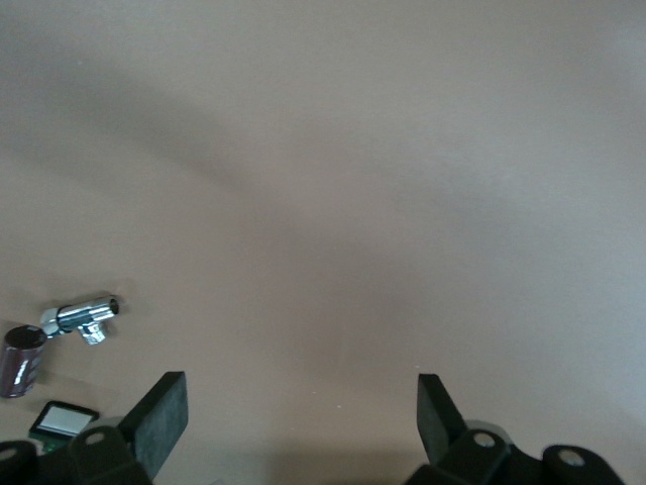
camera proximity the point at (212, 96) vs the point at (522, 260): The point at (212, 96)
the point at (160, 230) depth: 0.327 m
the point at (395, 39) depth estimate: 0.284 m
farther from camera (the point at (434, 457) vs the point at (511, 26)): The point at (511, 26)
